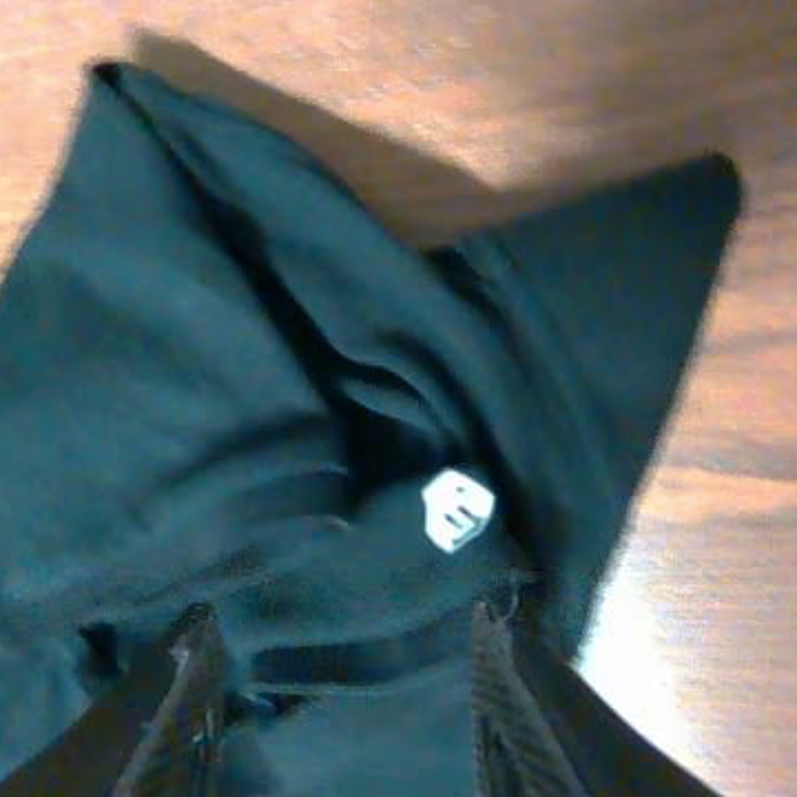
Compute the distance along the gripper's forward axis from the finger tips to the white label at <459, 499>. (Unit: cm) 9.2 centimeters.
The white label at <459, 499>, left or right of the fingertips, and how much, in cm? 3.1 centimeters to the right.
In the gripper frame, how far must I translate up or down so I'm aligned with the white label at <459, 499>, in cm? 3.4 centimeters down.
